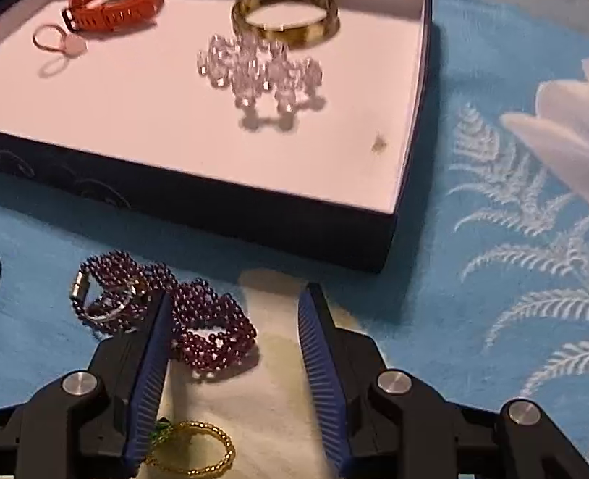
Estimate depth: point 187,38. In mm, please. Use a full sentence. The distance between the lens and point 187,38 is 229 mm.
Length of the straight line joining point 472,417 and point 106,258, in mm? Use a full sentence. The estimated distance from point 106,258 to point 472,417 is 128 mm.
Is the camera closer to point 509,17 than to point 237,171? no
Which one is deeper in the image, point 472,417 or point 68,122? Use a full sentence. As for point 68,122 and point 472,417, the farther away is point 68,122.
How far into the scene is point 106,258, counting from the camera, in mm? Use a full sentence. From where the picture was taken, point 106,258 is about 149 mm away.
